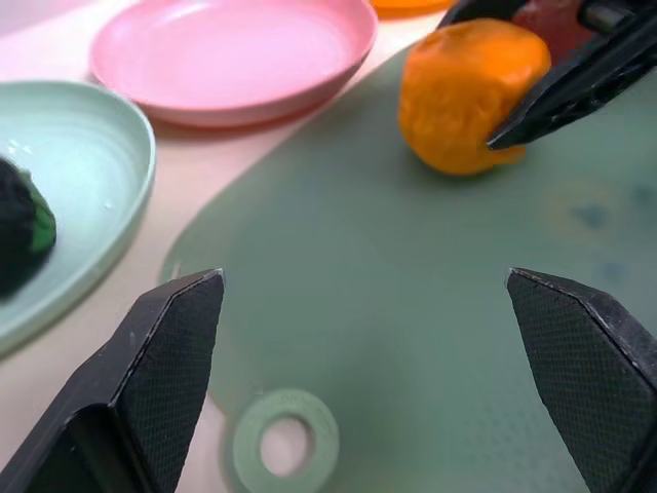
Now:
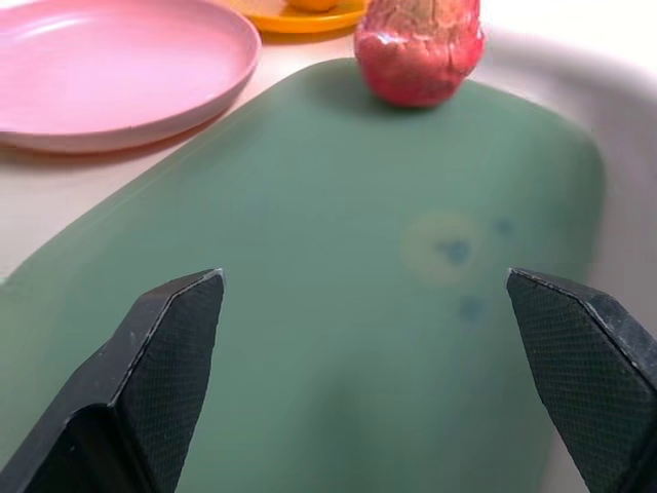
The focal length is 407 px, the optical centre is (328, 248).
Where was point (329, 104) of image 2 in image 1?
hidden
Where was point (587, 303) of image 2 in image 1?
on the gripper
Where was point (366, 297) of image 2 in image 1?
[506, 257]
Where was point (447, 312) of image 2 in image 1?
[588, 274]
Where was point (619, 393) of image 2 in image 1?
on the gripper
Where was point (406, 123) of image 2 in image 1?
hidden
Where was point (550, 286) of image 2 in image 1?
on the gripper
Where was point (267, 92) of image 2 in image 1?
[383, 68]
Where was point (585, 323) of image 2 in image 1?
on the gripper
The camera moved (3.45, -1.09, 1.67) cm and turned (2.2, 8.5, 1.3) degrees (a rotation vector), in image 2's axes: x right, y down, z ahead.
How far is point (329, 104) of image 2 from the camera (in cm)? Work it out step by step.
Same point in image 1: hidden, so can't triangulate
Depth by eye ≈ 26.5 cm
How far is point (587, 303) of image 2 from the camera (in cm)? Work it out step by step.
Same point in image 1: it moves with the camera, so can't triangulate
Depth by eye ≈ 7.2 cm
